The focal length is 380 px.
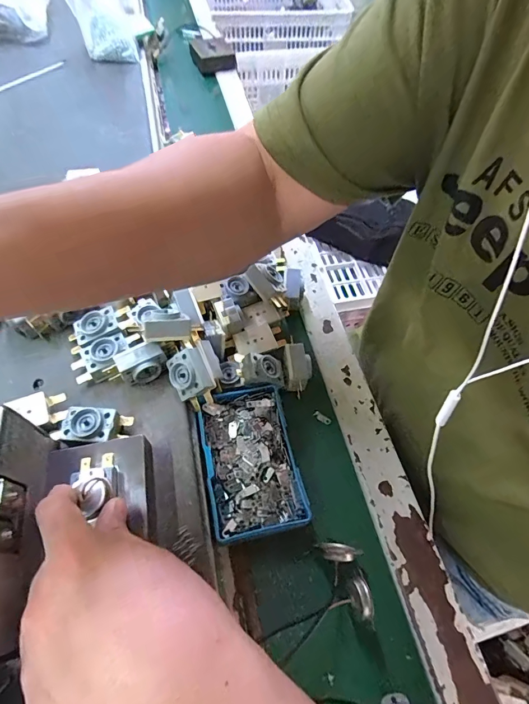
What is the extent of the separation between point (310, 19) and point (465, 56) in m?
1.522

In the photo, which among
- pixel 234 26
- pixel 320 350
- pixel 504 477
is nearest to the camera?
pixel 504 477

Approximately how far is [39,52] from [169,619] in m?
0.872

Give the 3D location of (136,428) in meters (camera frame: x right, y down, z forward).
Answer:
(-0.102, 0.061, 0.299)

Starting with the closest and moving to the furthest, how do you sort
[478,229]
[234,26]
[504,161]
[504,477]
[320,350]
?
[504,161] < [478,229] < [504,477] < [320,350] < [234,26]

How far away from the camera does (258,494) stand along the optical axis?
0.294m

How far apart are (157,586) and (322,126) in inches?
10.55

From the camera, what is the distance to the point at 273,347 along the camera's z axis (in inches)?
14.33

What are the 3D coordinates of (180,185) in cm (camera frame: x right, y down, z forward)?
(-4.6, -9.2, 20.6)

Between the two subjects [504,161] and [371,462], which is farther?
[371,462]

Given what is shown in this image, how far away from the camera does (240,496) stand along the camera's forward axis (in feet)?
0.961

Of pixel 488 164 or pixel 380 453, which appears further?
pixel 380 453

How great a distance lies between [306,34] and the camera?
1.325 metres

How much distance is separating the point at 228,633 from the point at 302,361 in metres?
0.232

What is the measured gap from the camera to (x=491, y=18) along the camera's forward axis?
180mm

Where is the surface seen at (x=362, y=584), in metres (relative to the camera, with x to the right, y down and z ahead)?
(0.067, 0.159, 0.257)

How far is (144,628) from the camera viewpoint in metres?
0.147

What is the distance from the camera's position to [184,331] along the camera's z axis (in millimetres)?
309

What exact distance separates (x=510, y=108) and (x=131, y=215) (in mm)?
197

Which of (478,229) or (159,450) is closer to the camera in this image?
(478,229)

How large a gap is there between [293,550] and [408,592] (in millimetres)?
86

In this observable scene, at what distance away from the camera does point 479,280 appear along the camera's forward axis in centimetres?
24.9

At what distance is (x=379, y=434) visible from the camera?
334mm
